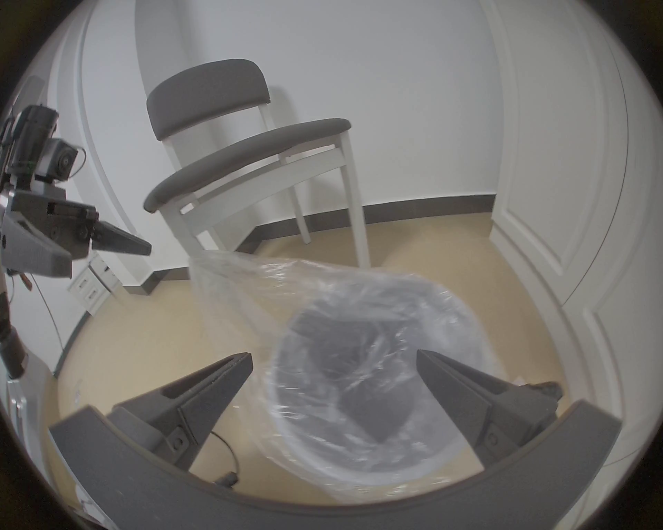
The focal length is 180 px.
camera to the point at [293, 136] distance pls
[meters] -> It's about 0.235m away.
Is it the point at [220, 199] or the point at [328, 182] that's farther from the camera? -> The point at [328, 182] sits farther back.
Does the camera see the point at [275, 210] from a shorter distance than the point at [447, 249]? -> No.
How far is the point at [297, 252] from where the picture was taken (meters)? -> It's about 0.781m away.
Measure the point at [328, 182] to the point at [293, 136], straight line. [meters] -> Around 0.517m.
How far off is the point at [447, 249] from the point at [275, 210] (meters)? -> They're about 0.767m apart.
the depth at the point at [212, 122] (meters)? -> Looks like 0.551m.
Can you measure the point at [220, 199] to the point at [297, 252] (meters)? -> Approximately 0.546m.
